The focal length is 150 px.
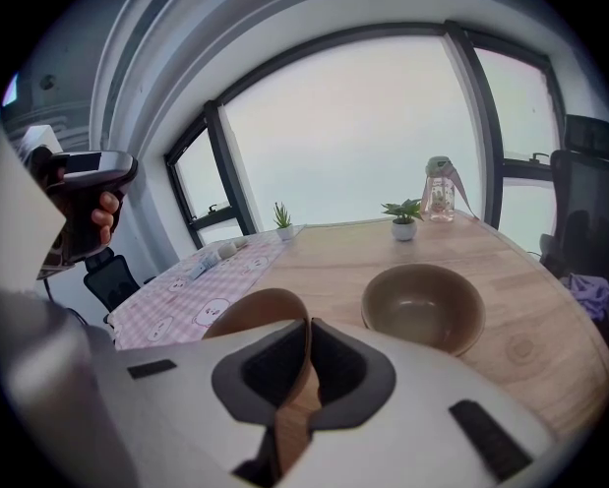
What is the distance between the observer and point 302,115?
28.54 inches

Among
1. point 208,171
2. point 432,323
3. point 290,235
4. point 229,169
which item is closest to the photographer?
point 432,323

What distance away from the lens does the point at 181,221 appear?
4.678 feet

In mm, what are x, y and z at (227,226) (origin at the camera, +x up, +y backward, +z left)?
(163, -1308, 722)

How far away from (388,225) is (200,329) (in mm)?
541

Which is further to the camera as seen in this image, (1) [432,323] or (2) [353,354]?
(1) [432,323]

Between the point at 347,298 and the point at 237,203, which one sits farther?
the point at 237,203

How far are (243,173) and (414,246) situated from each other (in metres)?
1.186

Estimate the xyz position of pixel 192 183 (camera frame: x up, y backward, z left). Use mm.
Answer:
(637, -1290, 1178)

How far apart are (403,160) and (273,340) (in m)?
0.933

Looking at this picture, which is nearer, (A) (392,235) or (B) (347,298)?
(B) (347,298)

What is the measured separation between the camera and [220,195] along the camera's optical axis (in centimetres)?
121.3

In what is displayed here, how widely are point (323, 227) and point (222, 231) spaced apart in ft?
3.913

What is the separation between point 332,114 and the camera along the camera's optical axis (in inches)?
26.36

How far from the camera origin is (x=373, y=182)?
75.7cm

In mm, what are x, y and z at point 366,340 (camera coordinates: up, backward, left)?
(-53, -69, -34)

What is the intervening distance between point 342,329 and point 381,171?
871 mm

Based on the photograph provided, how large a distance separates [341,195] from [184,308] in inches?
35.25

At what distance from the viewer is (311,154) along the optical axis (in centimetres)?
81.9

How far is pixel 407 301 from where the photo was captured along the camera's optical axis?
15.6 cm

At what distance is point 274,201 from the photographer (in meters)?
1.064

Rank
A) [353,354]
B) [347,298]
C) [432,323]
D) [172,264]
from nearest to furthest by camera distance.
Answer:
[353,354]
[432,323]
[347,298]
[172,264]

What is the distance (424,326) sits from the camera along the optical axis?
126mm
